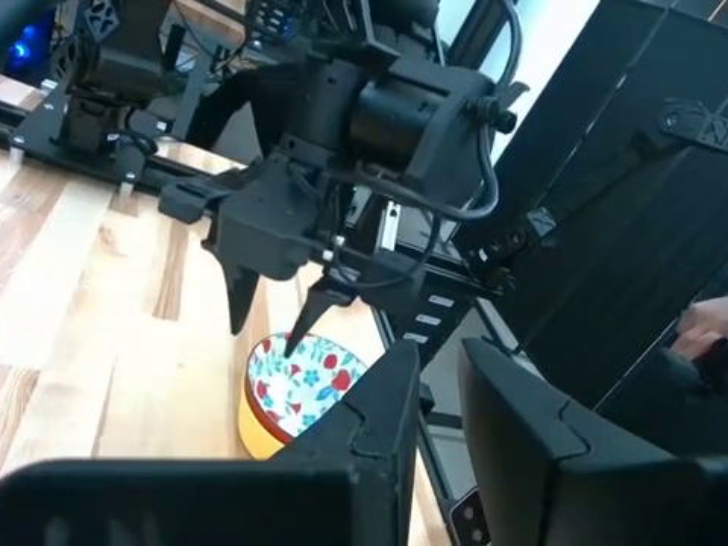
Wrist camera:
Question: Depth estimate for pixel x=605, y=143, please. (Unit: cm) Just the number.
Answer: 242.0

Question: Estimate the camera's range to pixel x=287, y=191. (Unit: cm) Just the number.
Answer: 28.6

Question: In terms of depth, which comes first from the camera: pixel x=634, y=64 or pixel x=436, y=513?
Answer: pixel x=436, y=513

Question: Of pixel x=658, y=270 and pixel x=263, y=329, which sits deeper in the scene?
Answer: pixel x=658, y=270

Question: How far into the scene is pixel x=37, y=169, counting from the camera? (Unit: cm) Just the number.
Answer: 55.4

Question: How long would a straight line from pixel x=287, y=191 to pixel x=436, y=513 be? (Unit: cm) Just the number.
Answer: 30.6

Question: Estimate, in the real 3D scene, the distance from pixel x=634, y=64 to pixel x=658, y=270. (Unit: cm) Just the number.
Answer: 108.3

